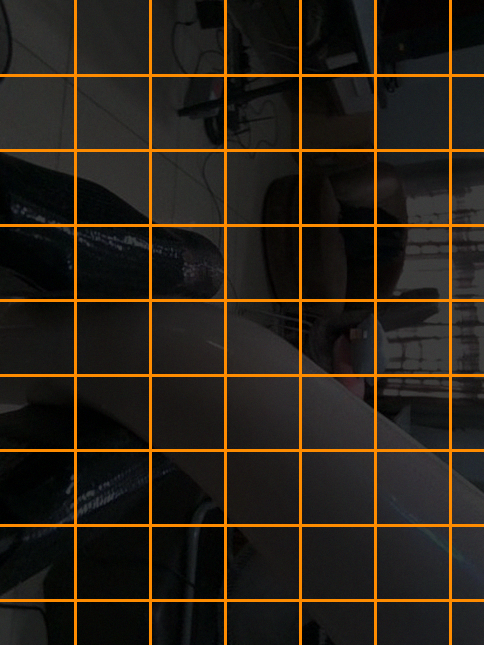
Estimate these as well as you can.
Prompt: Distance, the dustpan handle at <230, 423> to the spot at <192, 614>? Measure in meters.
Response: Around 1.103 m, point to point.

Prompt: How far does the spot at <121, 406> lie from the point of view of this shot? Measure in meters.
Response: The spot at <121, 406> sits about 0.066 m away.

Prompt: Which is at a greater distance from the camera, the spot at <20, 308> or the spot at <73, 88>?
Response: The spot at <73, 88> is further away.

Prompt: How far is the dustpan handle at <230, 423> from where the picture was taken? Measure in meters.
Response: It's roughly 0.061 m from the lens.

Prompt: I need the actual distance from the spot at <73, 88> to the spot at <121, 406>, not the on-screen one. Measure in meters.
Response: Approximately 1.243 m.

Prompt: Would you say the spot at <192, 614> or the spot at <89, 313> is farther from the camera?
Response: Looks like the spot at <192, 614>.

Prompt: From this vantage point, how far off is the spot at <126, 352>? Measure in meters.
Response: Somewhere near 0.066 m.

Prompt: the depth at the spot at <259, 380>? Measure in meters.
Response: Roughly 0.064 m.

